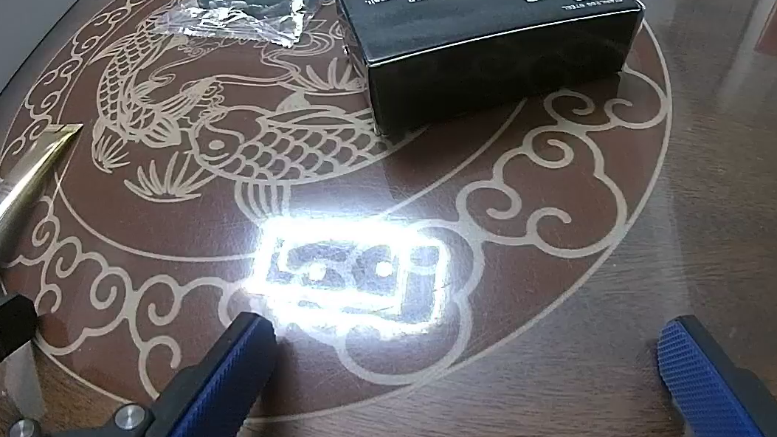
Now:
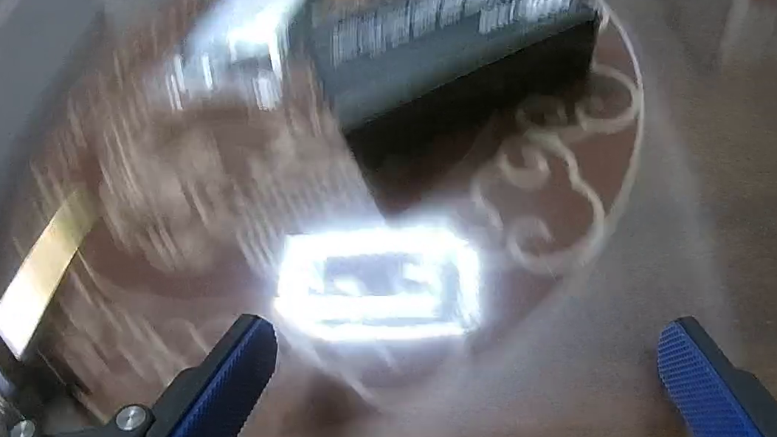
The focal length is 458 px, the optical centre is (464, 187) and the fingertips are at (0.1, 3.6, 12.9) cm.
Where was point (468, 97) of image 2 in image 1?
[498, 78]
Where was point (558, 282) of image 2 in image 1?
[574, 270]
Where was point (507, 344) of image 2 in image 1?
[516, 330]
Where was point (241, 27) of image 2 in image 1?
out of view
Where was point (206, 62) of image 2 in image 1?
[224, 11]
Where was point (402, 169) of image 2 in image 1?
[419, 139]
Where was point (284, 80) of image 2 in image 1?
[305, 39]
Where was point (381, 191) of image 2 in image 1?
[395, 159]
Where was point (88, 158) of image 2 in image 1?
[85, 95]
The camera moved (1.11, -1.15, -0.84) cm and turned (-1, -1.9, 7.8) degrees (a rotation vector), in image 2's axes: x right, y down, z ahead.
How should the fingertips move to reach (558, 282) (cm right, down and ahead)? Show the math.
In image 1: (574, 270)
Lens distortion: small
With the camera's turn undone = (574, 270) rotated by (1, 1.9, -7.8) degrees = (600, 246)
Shift in x = 600 - 558 = 42 px
Pixels from centre = 600 - 464 = 136 px
Depth = (focal length * move right - pixels from centre * move ahead) / shift = (458 * 1.11 - 136 * (-0.84)) / 42 = (508.38 - (-114.24)) / 42 = 622.62 / 42 = 14.8 cm
Right of the camera = (x - centre x) * depth / focal length = (558 - 464) * 14.8 / 458 = 3.0 cm
Down from the camera = (y - centre y) * depth / focal length = (282 - 187) * 14.8 / 458 = 3.1 cm
Offset = (right, down, depth) - fingertips = (3.0, 3.1, 14.8) - (0.1, 3.6, 12.9) = (2.9, -0.5, 1.9) cm
Would closing now pinch that exact spot? no
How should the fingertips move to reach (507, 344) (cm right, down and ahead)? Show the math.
In image 1: (516, 330)
Lens distortion: small
With the camera's turn undone = (516, 330) rotated by (1, 1.9, -7.8) degrees = (550, 313)
Shift in x = 550 - 507 = 43 px
Pixels from centre = 550 - 464 = 86 px
Depth = (focal length * move right - pixels from centre * move ahead) / shift = (458 * 1.11 - 86 * (-0.84)) / 43 = (508.38 - (-72.24)) / 43 = 580.62 / 43 = 13.5 cm
Right of the camera ~ 1.3 cm
Down from the camera ~ 4.9 cm
Offset = (right, down, depth) - fingertips = (1.3, 4.9, 13.5) - (0.1, 3.6, 12.9) = (1.2, 1.3, 0.6) cm
Would closing now pinch that exact spot? maybe
